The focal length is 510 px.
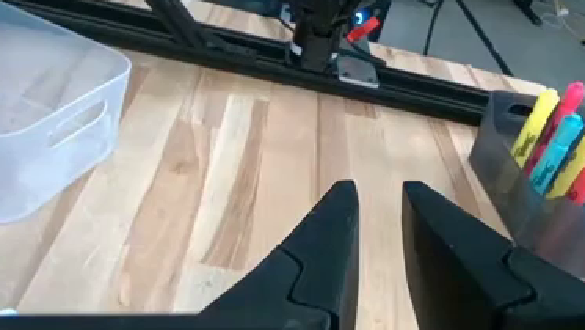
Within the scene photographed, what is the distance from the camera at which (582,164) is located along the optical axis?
0.435m

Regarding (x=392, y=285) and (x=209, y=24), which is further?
(x=209, y=24)

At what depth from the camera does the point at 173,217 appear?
40.4 cm

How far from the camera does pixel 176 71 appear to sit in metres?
0.569

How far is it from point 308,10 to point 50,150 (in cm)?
31.1

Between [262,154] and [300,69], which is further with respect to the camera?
[300,69]

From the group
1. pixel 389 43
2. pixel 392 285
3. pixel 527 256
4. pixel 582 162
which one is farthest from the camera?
pixel 389 43

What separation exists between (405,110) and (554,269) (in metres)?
0.572

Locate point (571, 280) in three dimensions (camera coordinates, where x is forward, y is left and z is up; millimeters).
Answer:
(63, -36, -15)

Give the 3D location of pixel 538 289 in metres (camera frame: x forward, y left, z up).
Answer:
(0.061, -0.030, -0.015)

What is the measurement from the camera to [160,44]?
58.1cm

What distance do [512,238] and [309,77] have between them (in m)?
0.284

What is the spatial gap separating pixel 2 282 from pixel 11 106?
18.4cm

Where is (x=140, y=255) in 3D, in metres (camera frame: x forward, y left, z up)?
(0.370, 0.104, -0.061)

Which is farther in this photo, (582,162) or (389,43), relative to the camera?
(389,43)

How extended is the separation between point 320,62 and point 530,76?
9.650ft

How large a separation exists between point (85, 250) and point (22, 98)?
0.183 m

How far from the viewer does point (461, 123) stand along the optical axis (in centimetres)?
63.0

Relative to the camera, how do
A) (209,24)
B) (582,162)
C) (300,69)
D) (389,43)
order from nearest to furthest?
(582,162) < (300,69) < (209,24) < (389,43)

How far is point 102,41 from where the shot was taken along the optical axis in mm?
583

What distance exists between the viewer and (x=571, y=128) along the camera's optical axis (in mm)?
423

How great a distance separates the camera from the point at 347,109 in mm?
594

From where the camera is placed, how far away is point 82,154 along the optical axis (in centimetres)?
40.2
